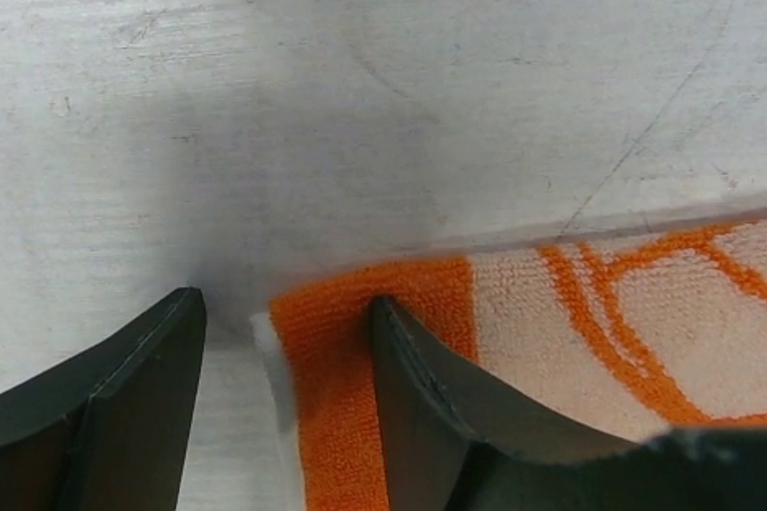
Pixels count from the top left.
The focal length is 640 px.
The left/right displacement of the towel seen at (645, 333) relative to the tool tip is 8.8 cm right.
